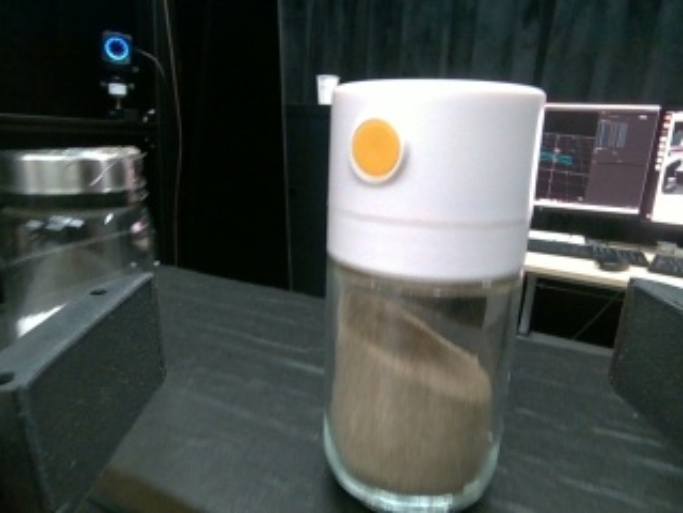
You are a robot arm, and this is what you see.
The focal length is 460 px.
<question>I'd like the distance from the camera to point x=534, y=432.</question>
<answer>Maybe 20.5 cm.</answer>
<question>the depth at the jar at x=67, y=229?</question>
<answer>The jar at x=67, y=229 sits about 18.1 cm away.</answer>
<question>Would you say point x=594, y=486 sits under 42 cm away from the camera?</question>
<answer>yes</answer>
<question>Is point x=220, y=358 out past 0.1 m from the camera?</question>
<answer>yes</answer>
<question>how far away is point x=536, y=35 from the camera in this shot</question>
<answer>That's 182.8 cm.</answer>
